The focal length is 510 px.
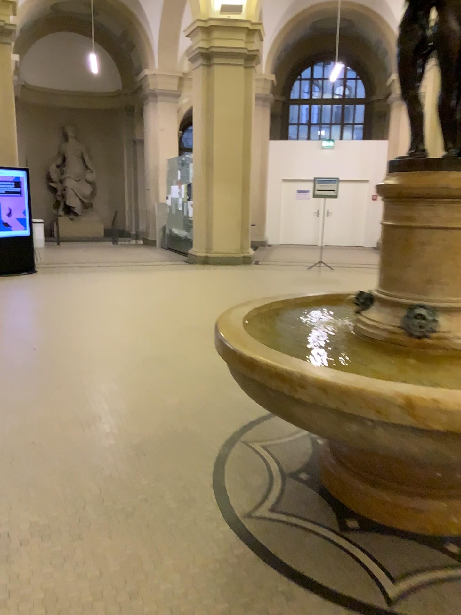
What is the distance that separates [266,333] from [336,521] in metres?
0.90

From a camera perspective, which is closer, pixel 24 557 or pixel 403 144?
pixel 24 557

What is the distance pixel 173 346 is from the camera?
4.68 metres

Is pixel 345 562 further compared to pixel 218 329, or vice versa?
pixel 218 329

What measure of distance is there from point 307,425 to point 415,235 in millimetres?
950

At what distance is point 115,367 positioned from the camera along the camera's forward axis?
412 centimetres

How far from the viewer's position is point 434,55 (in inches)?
81.9

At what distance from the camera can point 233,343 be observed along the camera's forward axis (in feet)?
6.84

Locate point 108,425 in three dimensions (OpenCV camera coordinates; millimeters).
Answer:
(-741, 759, 3119)

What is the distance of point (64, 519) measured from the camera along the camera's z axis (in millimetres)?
2211

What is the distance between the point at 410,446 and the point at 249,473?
1.19 meters

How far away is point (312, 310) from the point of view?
307 cm

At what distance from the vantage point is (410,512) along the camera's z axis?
2164mm

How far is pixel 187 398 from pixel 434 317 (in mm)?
1928

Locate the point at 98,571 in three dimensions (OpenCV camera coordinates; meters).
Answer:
(-0.49, 1.01, 1.90)

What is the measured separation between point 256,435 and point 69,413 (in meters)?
1.22

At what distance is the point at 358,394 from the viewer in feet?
5.30

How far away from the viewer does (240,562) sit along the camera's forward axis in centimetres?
196

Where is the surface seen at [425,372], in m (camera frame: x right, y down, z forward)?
(0.78, 0.29, 2.05)

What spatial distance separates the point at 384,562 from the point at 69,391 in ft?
7.98

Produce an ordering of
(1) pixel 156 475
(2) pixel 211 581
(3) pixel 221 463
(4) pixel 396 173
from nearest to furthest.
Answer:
(2) pixel 211 581
(4) pixel 396 173
(3) pixel 221 463
(1) pixel 156 475

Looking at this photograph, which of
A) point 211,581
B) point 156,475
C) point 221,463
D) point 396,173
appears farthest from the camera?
point 156,475

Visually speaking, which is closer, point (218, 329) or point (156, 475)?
point (218, 329)
